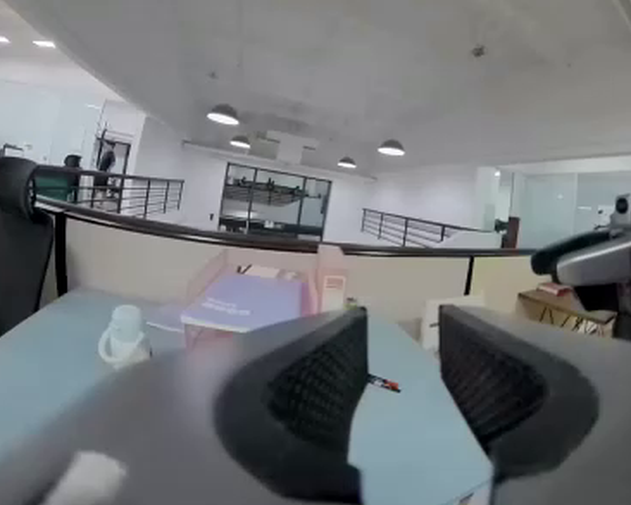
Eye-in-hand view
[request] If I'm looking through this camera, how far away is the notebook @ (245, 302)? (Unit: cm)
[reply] Maybe 51.8 cm.
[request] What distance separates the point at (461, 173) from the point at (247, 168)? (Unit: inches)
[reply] Somewhere around 237.3 in.
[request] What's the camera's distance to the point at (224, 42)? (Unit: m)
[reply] Maybe 3.376 m.
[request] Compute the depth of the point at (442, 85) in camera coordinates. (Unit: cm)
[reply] It's roughly 339.8 cm from the lens.
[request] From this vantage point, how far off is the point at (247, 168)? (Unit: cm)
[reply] Estimated at 769.3 cm.
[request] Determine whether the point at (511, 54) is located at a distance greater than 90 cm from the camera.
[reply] yes
